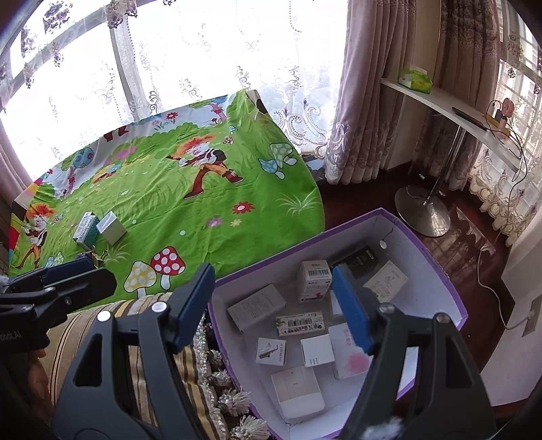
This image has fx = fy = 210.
- From where this photo was taken, how far away is the metal stand at pixel (423,213)? I need it in cm. Digits only.
= 103.3
- Distance between the purple-edged cardboard box at pixel (437,271) and the metal stand at pixel (423,213) please
I need it in cm. Digits only.
= 104.4
- I want the one farther from the camera, the spot at pixel (312,149) or the purple-edged cardboard box at pixel (437,271).
= spot at pixel (312,149)
- Is the white shelf at pixel (427,99) in front of the spot at pixel (112,286), as seen from the camera?
= Nope.
- Depth to the spot at pixel (121,305), please. I need it in cm. Digits only.
= 18.3
- Please give distance of the white shelf at pixel (427,99) from the spot at pixel (298,112). I need it in cm. Digits only.
= 59.4
